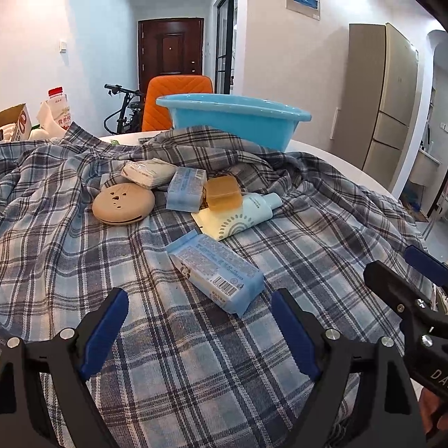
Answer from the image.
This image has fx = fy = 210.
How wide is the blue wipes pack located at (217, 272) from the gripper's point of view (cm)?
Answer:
4.6 cm
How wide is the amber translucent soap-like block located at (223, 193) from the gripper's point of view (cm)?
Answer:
4.1 cm
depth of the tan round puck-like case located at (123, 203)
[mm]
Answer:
246 mm
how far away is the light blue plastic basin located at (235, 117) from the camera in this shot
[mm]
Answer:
267 mm
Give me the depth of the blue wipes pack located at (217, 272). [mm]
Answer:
172 mm
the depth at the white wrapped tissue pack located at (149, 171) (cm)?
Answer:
26.1 cm
